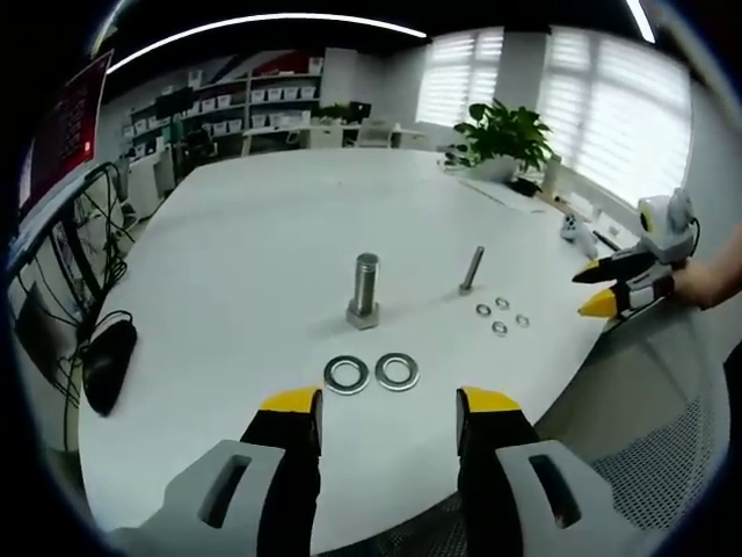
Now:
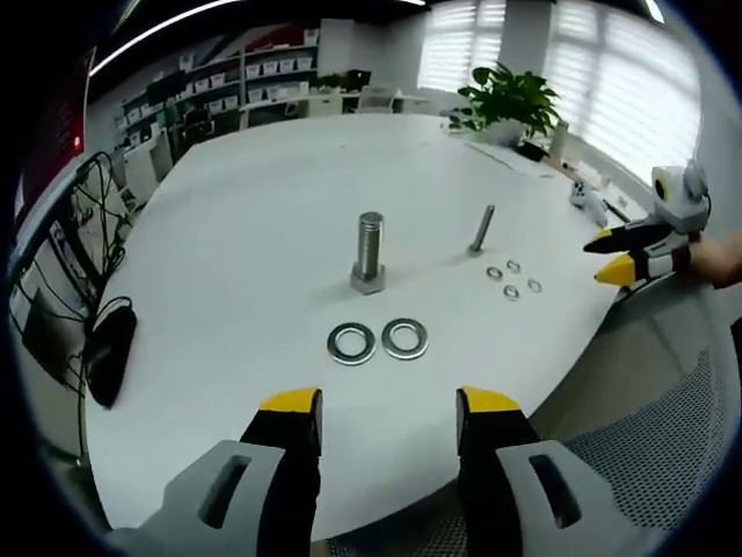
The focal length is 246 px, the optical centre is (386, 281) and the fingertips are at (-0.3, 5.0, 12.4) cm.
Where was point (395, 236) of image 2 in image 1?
[390, 273]
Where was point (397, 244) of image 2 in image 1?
[391, 281]
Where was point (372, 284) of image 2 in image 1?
[367, 320]
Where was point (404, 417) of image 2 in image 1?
[396, 441]
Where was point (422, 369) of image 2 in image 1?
[413, 399]
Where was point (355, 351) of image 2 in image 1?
[349, 381]
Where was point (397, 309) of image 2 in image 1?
[390, 344]
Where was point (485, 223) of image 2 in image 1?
[475, 263]
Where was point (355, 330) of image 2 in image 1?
[350, 362]
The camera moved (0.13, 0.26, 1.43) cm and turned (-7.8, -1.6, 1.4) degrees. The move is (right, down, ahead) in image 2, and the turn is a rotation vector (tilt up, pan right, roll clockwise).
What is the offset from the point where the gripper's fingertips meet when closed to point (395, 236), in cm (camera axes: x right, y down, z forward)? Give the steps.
Match in image 1: (390, 273)
Lens distortion: small
With the camera's turn undone = (390, 273) rotated by (7.8, 1.6, -1.4) degrees = (396, 239)
Parallax in y = 239 - 236 = 3 px, too small to triangulate
Estimated depth: about 28.0 cm
Right of the camera: about 1.1 cm
Down from the camera: about -5.3 cm
Offset = (right, down, depth) - fingertips = (1.1, -5.3, 28.0) - (-0.3, 5.0, 12.4) = (1.4, -10.3, 15.6) cm
Is that point where the fingertips would close? no
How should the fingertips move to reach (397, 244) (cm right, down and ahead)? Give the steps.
Match in image 1: (391, 281)
Lens distortion: small
With the camera's turn undone = (391, 281) rotated by (7.8, 1.6, -1.4) degrees = (398, 247)
Parallax in y = 247 - 244 = 3 px, too small to triangulate
Estimated depth: about 26.9 cm
Right of the camera: about 1.2 cm
Down from the camera: about -4.2 cm
Offset = (right, down, depth) - fingertips = (1.2, -4.2, 26.9) - (-0.3, 5.0, 12.4) = (1.5, -9.2, 14.5) cm
Is that point where the fingertips would close? no
